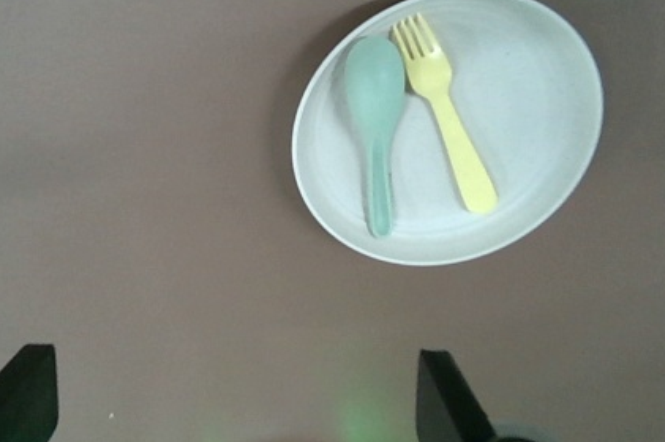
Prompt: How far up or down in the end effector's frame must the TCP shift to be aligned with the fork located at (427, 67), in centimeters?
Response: 10 up

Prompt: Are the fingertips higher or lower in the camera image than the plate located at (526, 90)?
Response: lower

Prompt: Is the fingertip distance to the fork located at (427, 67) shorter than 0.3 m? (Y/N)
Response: Y

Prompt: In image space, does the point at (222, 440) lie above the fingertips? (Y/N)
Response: N

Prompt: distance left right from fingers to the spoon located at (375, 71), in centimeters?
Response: 7 right

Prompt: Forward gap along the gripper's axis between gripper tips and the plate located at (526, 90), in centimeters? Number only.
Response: 24

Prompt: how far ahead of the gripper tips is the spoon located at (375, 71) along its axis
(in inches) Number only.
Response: 8

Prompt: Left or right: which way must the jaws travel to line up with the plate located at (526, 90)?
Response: right

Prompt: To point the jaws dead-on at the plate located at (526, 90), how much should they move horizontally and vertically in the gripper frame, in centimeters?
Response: 17 right / 8 up

